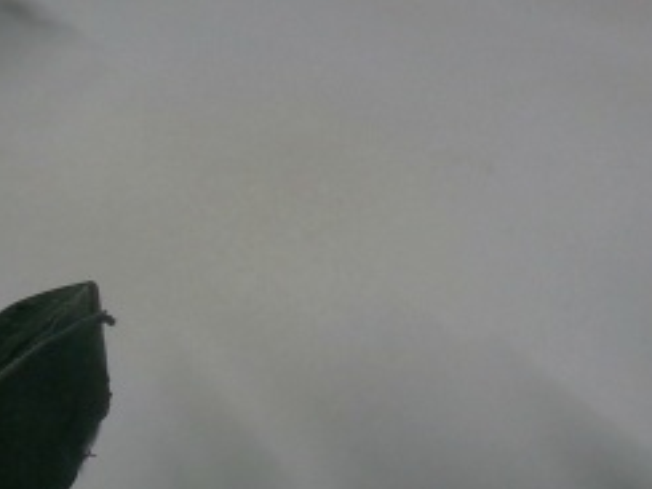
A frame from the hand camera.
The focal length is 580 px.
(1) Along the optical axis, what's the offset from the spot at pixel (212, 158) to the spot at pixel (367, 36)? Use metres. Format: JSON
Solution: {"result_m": 0.088}
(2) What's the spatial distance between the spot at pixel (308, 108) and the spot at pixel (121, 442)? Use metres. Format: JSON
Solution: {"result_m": 0.179}
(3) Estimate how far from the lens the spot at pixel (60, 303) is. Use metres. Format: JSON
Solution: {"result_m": 0.080}
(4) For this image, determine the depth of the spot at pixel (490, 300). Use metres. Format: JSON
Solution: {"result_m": 0.191}
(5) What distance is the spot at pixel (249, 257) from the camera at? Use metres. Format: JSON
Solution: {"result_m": 0.206}
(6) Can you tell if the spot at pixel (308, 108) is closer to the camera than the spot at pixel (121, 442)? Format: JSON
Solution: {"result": false}
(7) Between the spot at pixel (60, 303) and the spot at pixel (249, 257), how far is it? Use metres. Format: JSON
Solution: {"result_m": 0.127}
